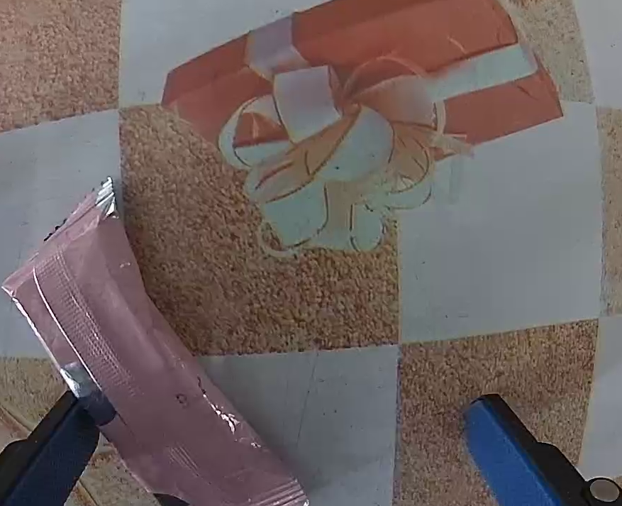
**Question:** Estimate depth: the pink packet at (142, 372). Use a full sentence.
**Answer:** The z-distance from the camera to the pink packet at (142, 372) is 101 mm.

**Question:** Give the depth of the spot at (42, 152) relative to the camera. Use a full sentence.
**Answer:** The z-distance from the camera to the spot at (42, 152) is 103 mm.

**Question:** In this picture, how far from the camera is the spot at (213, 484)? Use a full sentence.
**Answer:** Relative to the camera, the spot at (213, 484) sits at a depth of 106 mm.

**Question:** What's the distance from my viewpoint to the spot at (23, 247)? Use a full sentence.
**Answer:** Looking through the camera, the spot at (23, 247) is about 105 mm away.

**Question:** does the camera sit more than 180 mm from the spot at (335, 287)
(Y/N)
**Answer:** N

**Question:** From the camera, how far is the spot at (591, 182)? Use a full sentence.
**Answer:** Relative to the camera, the spot at (591, 182) sits at a depth of 115 mm.

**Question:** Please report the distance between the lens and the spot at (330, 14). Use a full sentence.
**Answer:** Relative to the camera, the spot at (330, 14) sits at a depth of 105 mm.

